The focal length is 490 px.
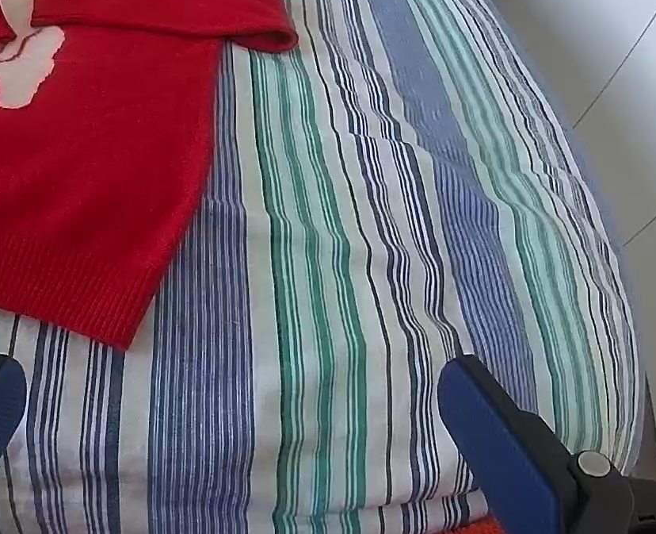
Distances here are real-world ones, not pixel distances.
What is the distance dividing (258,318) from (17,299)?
0.132m

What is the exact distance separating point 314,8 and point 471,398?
1.478ft

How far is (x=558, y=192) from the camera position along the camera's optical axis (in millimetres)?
416

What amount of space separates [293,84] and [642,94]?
1.082 m

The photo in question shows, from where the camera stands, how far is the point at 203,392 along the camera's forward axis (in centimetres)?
24.0

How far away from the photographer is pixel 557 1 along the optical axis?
1.292 meters

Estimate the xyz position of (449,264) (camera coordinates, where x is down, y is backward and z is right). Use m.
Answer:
(-0.001, -0.336, 0.085)

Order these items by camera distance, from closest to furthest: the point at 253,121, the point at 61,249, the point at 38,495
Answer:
the point at 38,495
the point at 61,249
the point at 253,121

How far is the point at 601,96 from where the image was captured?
45.16 inches

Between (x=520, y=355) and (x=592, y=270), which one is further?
(x=592, y=270)

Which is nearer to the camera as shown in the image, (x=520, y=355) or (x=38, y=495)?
(x=38, y=495)

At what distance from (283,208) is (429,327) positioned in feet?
0.393

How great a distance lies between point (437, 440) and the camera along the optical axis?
0.885 feet

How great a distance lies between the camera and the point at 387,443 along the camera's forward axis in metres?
0.262

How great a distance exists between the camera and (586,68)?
3.929 ft

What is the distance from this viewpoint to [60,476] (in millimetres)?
200

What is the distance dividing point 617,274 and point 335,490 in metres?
0.316

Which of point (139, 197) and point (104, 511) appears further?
point (139, 197)

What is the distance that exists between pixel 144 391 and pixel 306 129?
22.5 centimetres

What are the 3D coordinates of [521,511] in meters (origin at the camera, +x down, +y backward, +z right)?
(0.045, -0.078, 0.038)

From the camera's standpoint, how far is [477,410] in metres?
0.100

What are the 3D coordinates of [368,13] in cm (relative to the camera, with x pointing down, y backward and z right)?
(-26.0, -46.3, 5.1)

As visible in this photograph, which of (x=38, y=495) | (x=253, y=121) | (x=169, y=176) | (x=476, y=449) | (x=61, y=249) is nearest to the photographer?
(x=476, y=449)
